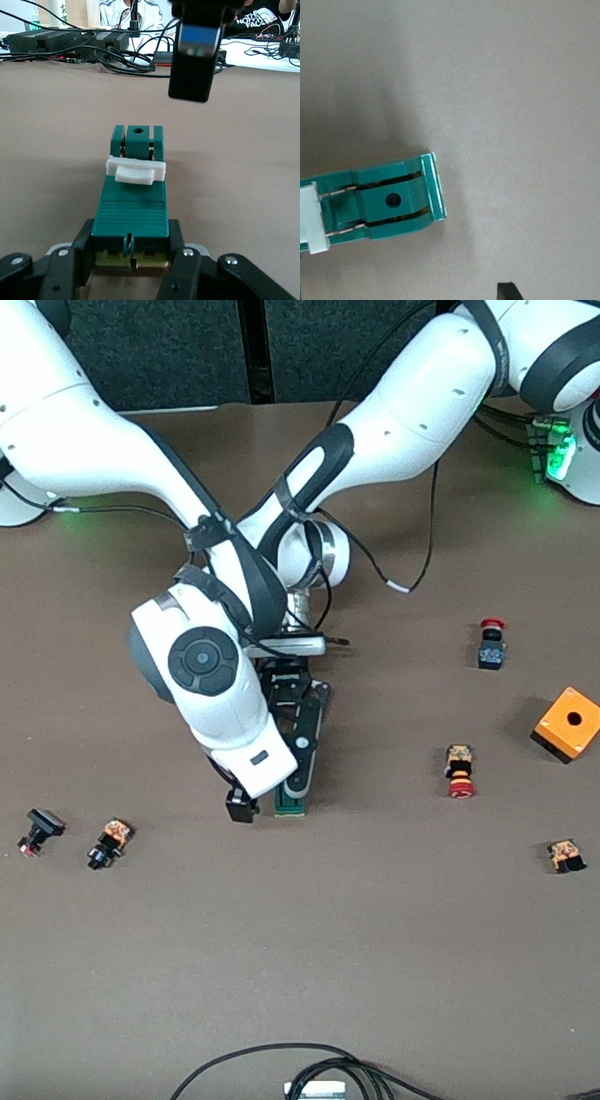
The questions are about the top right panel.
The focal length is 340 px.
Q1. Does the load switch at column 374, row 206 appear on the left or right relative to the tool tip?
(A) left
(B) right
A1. A

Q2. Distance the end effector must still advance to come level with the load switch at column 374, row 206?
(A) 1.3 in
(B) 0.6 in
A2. A

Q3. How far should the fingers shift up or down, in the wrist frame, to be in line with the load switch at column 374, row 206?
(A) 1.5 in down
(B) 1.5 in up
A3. B

